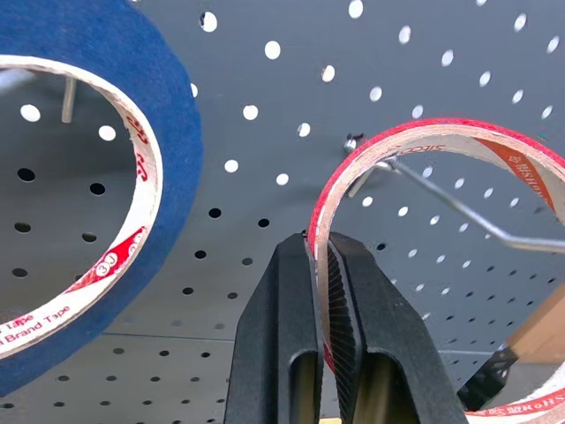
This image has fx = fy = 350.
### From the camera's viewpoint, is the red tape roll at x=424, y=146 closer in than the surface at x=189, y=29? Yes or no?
yes

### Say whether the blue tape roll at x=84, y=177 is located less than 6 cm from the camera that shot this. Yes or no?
no

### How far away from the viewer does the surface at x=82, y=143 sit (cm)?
12.7 cm

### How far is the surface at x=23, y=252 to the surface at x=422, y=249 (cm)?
20.5 cm

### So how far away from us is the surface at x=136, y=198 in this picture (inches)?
5.1 in

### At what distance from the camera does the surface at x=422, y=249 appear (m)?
0.209 m

